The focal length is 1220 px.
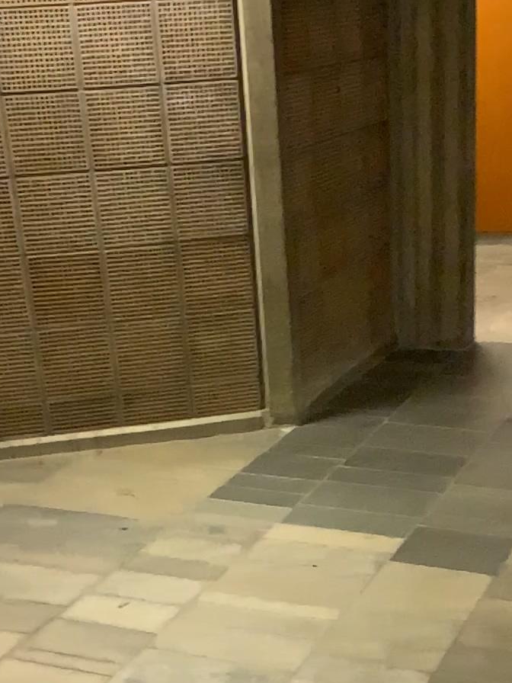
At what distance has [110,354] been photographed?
4.26 metres

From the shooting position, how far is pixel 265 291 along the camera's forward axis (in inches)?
169

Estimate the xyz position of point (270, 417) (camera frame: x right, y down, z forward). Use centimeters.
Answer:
(5, 28, 444)

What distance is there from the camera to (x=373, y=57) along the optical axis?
478cm

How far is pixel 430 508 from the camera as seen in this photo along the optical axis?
11.7 ft

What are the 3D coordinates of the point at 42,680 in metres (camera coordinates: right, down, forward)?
(-0.49, 0.78, 2.75)

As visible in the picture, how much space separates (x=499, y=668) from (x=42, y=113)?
2.34m

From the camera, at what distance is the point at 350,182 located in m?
4.78

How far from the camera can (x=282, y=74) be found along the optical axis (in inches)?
176

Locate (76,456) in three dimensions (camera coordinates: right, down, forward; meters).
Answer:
(-0.62, 0.40, 4.19)

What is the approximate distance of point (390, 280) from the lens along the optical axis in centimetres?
500

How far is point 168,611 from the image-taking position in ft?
9.99

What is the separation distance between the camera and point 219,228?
13.8ft
